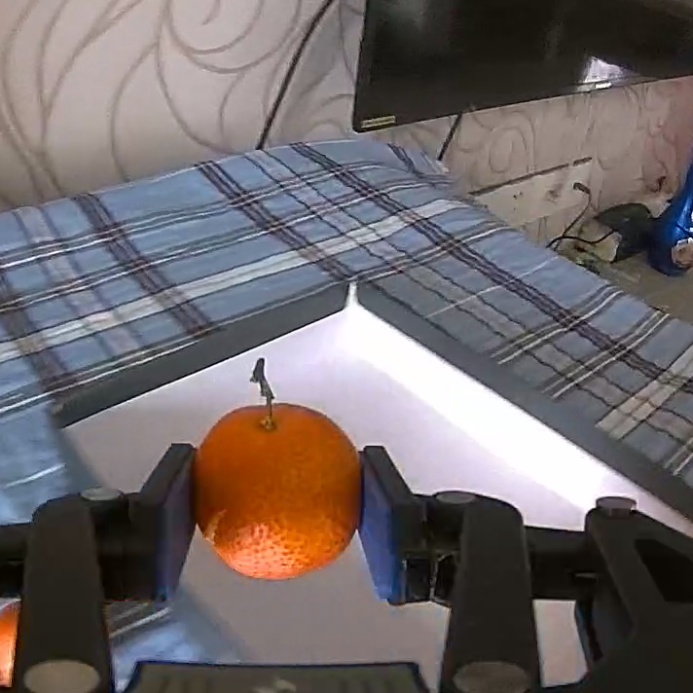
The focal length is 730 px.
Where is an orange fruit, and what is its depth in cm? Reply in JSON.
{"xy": [277, 475], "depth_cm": 13.1}
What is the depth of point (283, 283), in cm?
44.5
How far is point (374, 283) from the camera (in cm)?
45.0
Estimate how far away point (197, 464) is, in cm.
13.7
